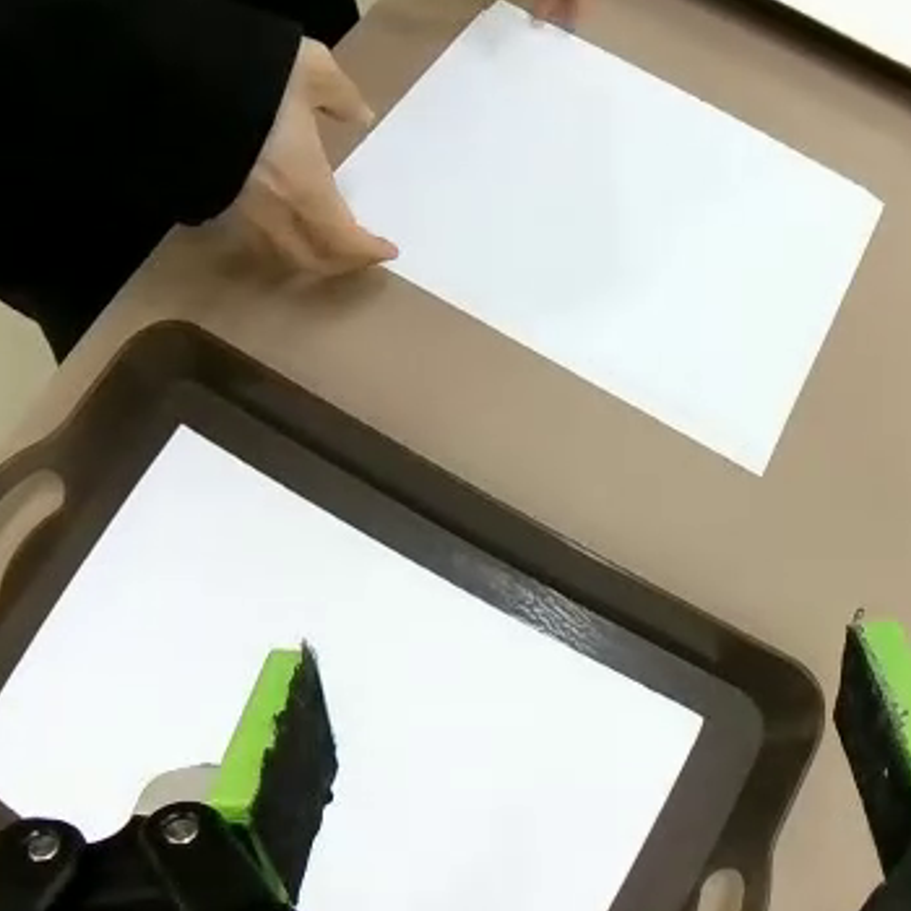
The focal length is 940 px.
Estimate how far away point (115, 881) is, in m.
0.084
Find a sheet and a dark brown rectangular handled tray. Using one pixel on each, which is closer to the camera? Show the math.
Sheet: pixel (581, 206), depth ≈ 55.0 cm
Dark brown rectangular handled tray: pixel (178, 376), depth ≈ 46.3 cm
Compare the depths: 46.3 < 55.0
Closer to the camera: dark brown rectangular handled tray
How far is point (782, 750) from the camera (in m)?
0.414
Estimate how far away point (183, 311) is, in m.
0.490
